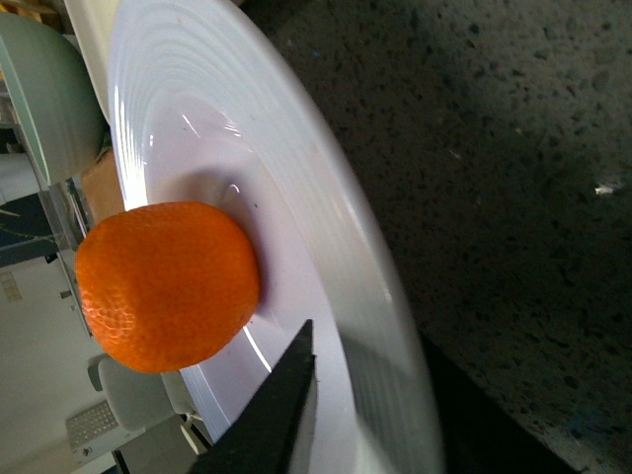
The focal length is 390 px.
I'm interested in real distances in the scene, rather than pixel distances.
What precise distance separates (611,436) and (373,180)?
0.079 m

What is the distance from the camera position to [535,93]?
0.072 metres

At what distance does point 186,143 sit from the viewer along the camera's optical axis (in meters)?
0.154

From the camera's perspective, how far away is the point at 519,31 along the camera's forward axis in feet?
0.234

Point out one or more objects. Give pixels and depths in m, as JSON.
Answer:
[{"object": "orange", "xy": [167, 283], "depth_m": 0.131}, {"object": "plate", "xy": [296, 197], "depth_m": 0.071}]

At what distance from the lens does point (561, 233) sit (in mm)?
76

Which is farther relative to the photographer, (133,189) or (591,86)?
(133,189)

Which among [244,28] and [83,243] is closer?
[244,28]

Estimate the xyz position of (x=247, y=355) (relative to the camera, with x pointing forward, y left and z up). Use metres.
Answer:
(0.194, 0.034, -0.056)

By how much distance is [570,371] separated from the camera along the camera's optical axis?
0.273ft

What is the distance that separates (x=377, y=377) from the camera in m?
0.067

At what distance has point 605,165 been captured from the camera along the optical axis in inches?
2.62

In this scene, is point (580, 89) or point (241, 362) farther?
point (241, 362)

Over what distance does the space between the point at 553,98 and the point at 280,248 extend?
0.096 meters

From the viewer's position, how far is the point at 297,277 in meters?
0.141

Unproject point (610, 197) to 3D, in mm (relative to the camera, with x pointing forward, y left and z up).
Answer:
(68, -51, 8)

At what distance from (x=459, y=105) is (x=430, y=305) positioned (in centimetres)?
5.4

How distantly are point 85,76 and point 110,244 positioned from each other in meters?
0.232
